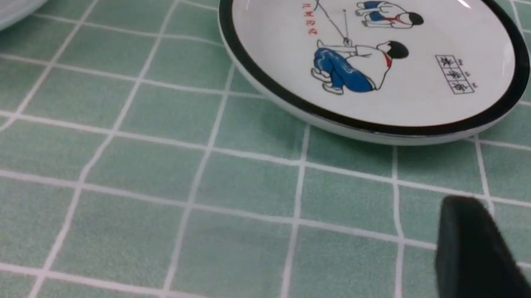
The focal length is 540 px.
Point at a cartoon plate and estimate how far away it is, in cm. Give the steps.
Location: (275, 24)
Opposite edges: (219, 5), (527, 82)
Size in the image = sqrt((527 - 219)**2 + (82 - 5)**2) = 317 px
Actual size ~ 18.8 cm
Distance from the camera = focal length * actual size / size in the image = 540 * 18.8 / 317 = 32.0 cm
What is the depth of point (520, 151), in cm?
30.4
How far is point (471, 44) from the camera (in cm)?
35.7
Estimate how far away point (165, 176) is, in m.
0.253
